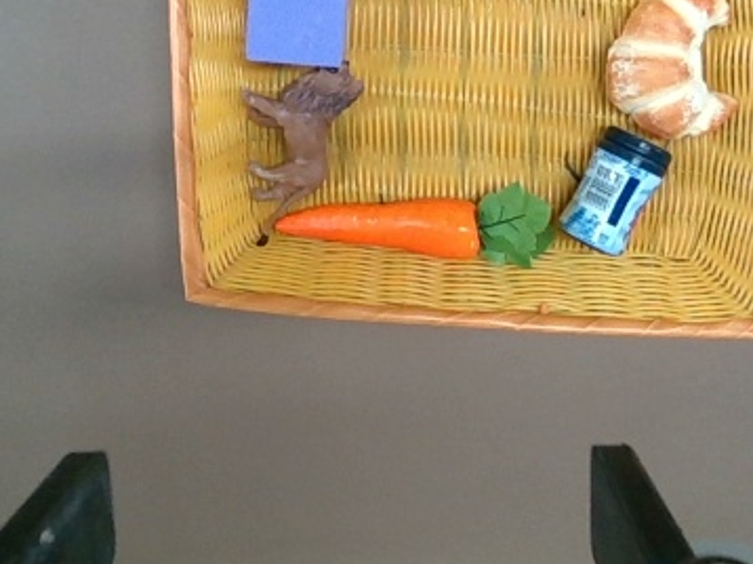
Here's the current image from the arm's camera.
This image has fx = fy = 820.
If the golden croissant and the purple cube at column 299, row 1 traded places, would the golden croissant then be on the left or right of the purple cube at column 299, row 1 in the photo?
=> Left.
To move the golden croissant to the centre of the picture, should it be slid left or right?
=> Left.
